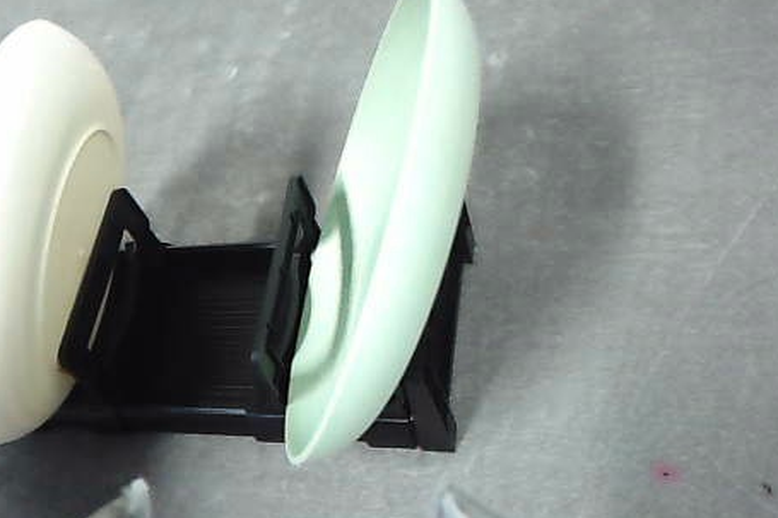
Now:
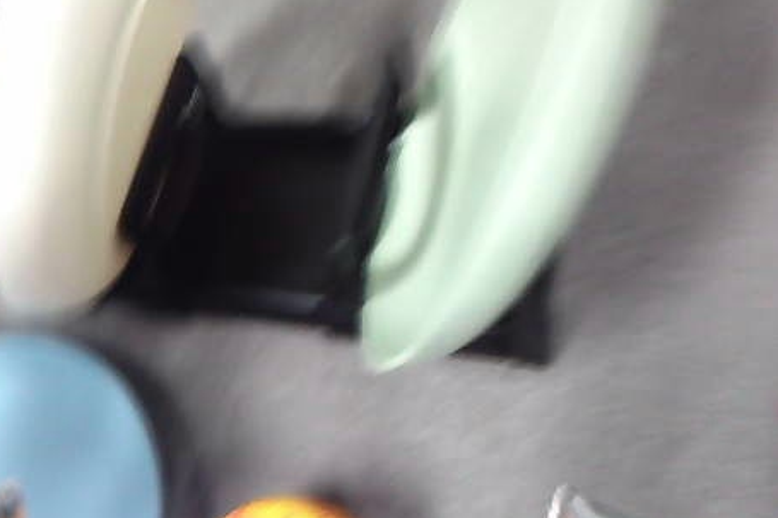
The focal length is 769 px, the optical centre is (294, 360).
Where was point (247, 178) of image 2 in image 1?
[178, 305]
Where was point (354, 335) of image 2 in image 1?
[283, 435]
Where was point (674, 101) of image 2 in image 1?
[538, 209]
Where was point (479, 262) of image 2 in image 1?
[348, 361]
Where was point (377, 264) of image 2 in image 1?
[298, 370]
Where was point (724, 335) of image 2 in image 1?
[601, 406]
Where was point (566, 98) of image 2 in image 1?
[394, 225]
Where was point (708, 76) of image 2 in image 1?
[564, 186]
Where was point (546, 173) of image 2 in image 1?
[388, 285]
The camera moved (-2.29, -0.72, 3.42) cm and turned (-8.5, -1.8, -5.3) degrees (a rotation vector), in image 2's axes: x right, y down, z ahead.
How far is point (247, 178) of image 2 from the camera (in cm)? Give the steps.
In image 1: (178, 305)
Lens distortion: small
Corrected for the turn = (178, 305) rotated by (8.5, 1.8, 5.3) degrees = (211, 179)
Parallax in x = 211 − 247 = -36 px
Pixels from centre = 211 − 294 = -83 px
Depth = (focal length × move right − pixels from centre × move ahead) / parallax = (769 × (-2.29) − (-83) × 3.42) / (-36) = (-1761.01 − (-283.86)) / (-36) = -1477.15 / (-36) = 41.0 cm
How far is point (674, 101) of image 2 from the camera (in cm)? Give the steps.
In image 1: (538, 209)
Lens distortion: small
Corrected for the turn = (538, 209) rotated by (8.5, 1.8, 5.3) degrees = (594, 110)
Parallax in x = 594 − 674 = -80 px
Pixels from centre = 594 − 294 = 300 px
Depth = (focal length × move right − pixels from centre × move ahead) / parallax = (769 × (-2.29) − 300 × 3.42) / (-80) = (-1761.01 − 1026) / (-80) = -2787.01 / (-80) = 34.8 cm
